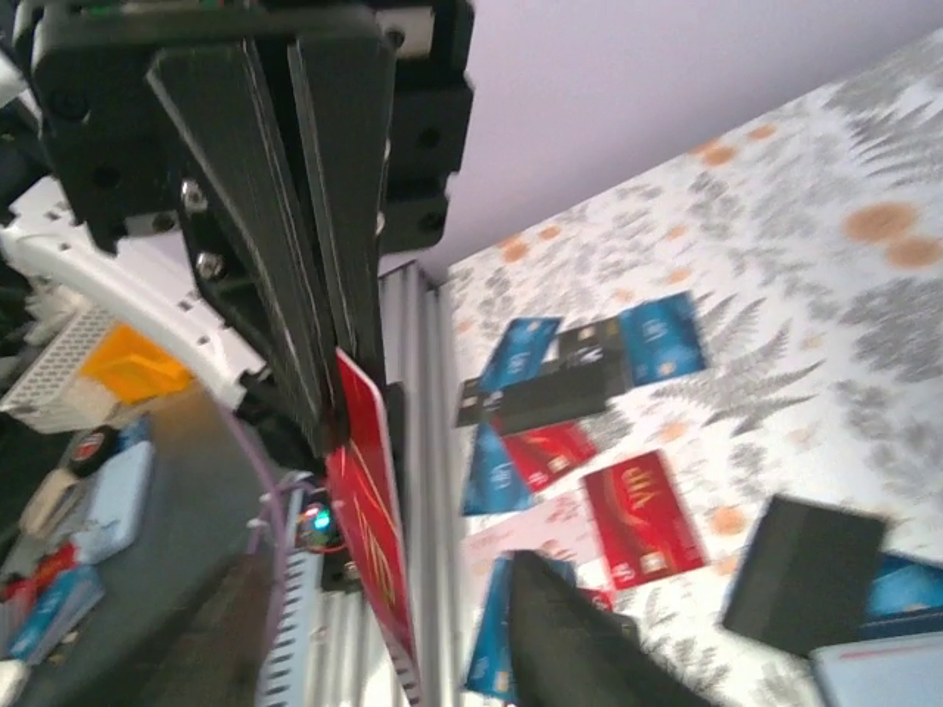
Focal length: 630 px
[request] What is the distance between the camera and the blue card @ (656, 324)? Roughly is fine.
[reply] 48 centimetres.
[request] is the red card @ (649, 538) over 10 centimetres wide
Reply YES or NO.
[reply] NO.
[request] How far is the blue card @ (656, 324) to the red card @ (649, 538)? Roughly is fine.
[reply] 18 centimetres.
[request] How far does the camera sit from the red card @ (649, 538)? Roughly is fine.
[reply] 37 centimetres.
